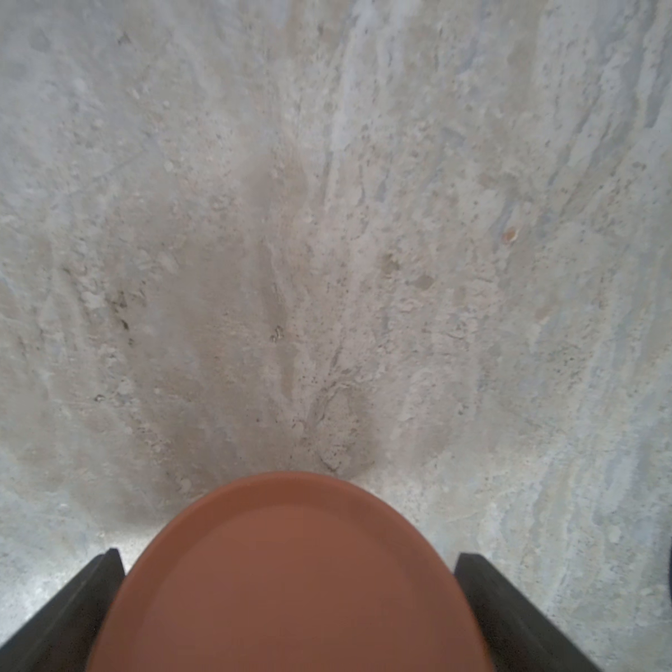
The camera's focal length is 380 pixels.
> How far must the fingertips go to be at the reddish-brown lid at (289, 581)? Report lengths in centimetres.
~2.2 centimetres
